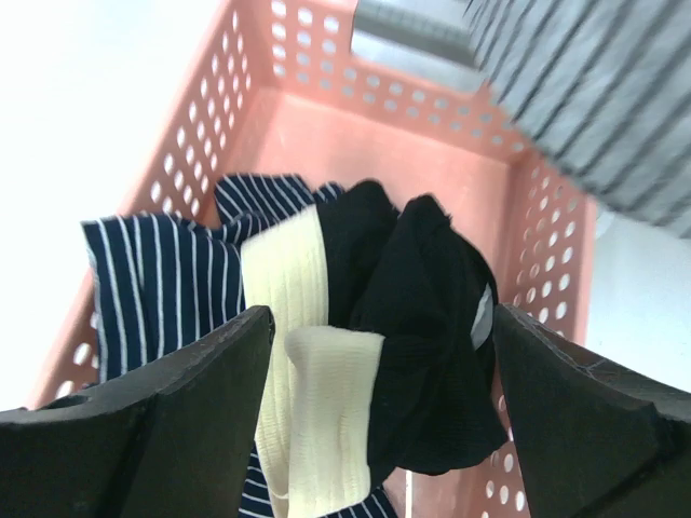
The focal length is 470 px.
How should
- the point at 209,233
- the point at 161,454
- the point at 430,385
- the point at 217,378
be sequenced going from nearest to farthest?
the point at 161,454 < the point at 217,378 < the point at 430,385 < the point at 209,233

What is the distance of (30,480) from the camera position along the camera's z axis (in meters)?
0.057

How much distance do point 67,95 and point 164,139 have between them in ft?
0.455

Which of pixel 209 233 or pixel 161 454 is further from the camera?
pixel 209 233

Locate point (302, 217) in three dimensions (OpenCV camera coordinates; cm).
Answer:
(-1.9, -1.9, 21.3)

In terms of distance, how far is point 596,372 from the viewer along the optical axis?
84 mm

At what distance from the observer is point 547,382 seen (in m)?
0.096

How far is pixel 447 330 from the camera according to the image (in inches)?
7.05

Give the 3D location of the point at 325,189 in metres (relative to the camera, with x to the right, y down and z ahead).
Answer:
(-0.011, -0.041, 0.278)

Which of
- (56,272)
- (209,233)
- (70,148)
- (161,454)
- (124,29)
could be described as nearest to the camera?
(161,454)

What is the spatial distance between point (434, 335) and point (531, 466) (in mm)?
72

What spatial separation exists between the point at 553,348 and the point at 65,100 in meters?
0.321

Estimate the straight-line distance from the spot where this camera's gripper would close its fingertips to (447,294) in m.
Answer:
0.049

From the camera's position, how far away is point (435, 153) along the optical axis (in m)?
0.317

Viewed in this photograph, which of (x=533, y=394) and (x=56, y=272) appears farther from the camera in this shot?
(x=56, y=272)

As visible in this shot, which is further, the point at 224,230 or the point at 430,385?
the point at 224,230

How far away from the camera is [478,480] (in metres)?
0.247

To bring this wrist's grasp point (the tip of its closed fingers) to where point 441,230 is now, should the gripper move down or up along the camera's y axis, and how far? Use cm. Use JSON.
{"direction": "up", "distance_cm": 3.0}

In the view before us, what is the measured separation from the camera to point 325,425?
0.532 feet

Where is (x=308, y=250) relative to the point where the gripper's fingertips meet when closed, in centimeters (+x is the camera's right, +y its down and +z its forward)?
(-2.7, -2.1, 5.2)

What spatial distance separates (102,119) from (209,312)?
7.32 inches

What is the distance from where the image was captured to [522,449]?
0.379 feet

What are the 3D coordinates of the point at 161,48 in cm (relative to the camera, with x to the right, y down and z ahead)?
(-12.2, -14.1, 32.3)

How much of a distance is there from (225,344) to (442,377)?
106 millimetres

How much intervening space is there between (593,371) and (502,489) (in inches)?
6.69

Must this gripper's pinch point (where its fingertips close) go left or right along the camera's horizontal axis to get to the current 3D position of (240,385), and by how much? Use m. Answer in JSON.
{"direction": "left", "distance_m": 0.038}

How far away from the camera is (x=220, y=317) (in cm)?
19.0
